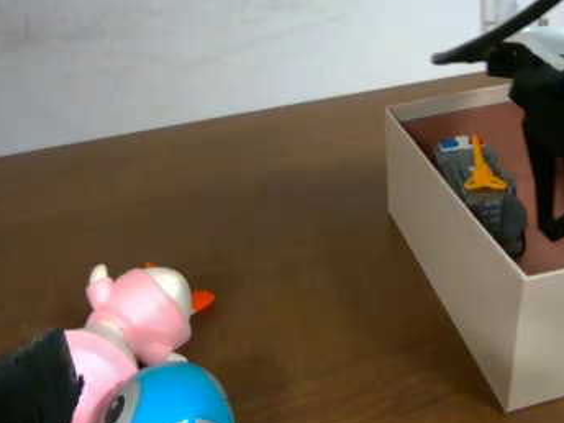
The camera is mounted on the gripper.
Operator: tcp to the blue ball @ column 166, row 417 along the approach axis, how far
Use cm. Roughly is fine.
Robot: 8
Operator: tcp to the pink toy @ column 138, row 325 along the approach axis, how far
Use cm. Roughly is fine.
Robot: 16
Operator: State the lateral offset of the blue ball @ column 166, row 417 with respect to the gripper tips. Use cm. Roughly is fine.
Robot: left by 7
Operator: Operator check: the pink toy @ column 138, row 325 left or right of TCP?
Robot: left
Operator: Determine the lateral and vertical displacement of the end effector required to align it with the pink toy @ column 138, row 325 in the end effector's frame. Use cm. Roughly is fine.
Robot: left by 11, then down by 14
